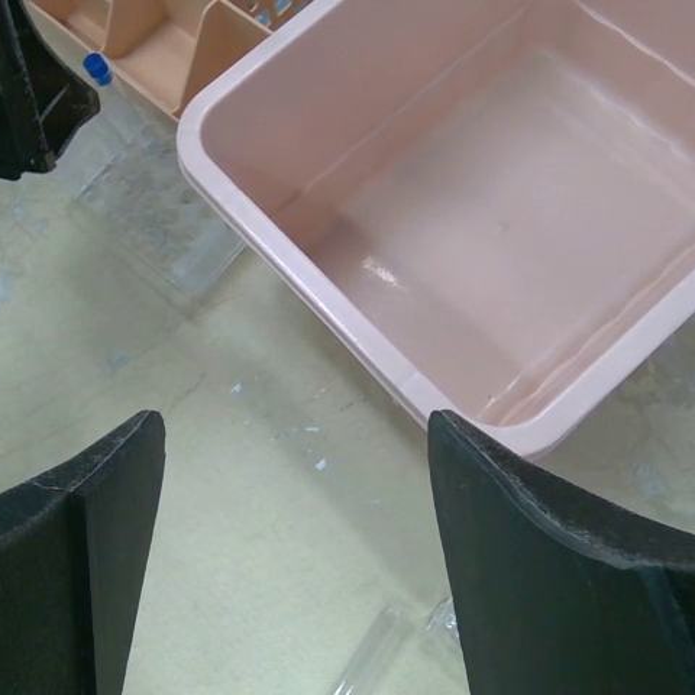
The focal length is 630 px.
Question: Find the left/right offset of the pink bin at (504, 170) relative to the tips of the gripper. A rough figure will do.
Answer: 13 centimetres right

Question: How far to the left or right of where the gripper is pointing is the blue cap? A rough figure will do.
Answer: 11 centimetres left

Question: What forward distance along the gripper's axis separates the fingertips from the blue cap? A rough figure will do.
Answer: 27 centimetres

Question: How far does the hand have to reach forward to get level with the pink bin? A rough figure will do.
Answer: 27 centimetres

